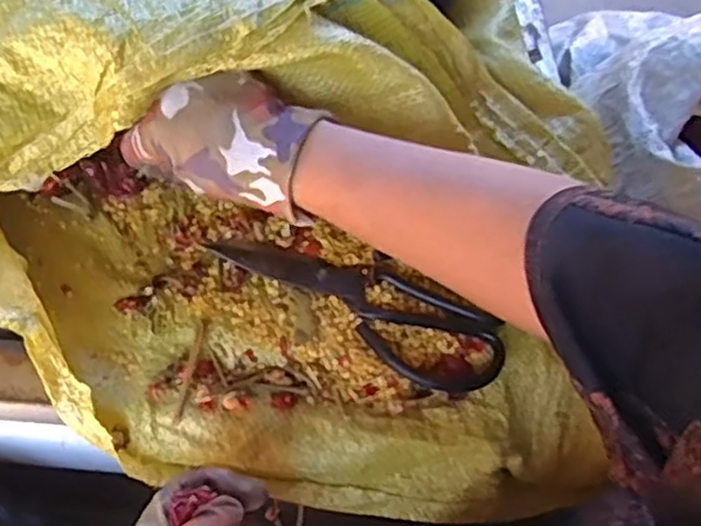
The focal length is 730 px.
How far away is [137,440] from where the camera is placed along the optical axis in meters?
0.412

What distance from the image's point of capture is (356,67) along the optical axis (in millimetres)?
440

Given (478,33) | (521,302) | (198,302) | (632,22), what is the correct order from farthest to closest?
(632,22), (478,33), (198,302), (521,302)

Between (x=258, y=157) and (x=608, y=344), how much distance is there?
20.4 cm

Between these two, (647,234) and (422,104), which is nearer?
(647,234)

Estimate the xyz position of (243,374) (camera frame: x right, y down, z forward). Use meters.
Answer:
(-0.066, 0.068, 0.439)

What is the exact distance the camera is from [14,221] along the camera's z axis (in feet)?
1.523

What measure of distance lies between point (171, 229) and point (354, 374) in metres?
0.154

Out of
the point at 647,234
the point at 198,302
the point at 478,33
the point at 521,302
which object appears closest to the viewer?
the point at 647,234

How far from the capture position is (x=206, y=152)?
0.415 metres

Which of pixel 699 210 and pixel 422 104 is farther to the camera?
pixel 699 210

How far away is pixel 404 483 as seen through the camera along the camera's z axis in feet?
1.503

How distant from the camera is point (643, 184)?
22.92 inches

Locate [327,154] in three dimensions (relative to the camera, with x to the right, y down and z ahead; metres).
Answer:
(-0.014, -0.059, 0.408)

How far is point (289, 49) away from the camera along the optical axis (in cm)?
42.7

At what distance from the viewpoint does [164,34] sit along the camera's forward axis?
39.7cm

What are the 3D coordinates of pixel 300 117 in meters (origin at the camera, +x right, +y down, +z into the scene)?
(-0.030, -0.082, 0.419)

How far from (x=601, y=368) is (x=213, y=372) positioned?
21.8cm

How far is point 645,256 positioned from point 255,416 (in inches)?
8.94

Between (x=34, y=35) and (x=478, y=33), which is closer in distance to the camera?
(x=34, y=35)

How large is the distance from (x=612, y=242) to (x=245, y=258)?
0.746 feet

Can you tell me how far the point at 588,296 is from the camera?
0.321 meters

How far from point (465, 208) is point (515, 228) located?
26mm
